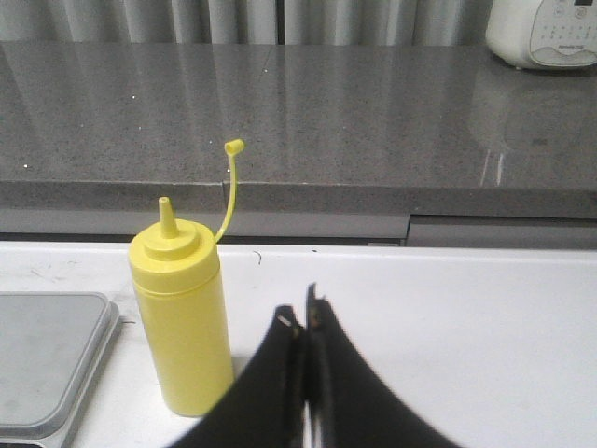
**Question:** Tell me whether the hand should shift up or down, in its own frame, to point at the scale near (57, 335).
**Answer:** Down.

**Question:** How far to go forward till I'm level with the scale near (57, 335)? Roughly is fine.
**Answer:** 10 inches.

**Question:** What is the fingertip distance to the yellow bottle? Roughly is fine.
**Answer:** 8 inches.

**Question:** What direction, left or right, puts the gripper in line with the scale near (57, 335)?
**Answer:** Left.

